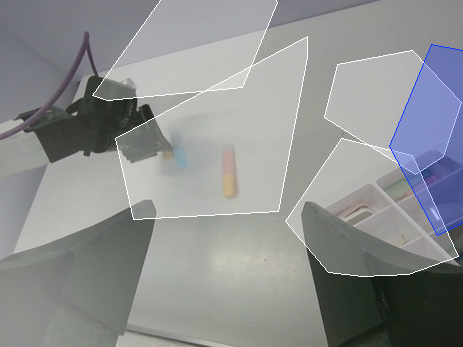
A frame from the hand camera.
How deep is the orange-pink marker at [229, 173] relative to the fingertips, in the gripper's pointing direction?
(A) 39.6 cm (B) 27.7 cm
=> (B)
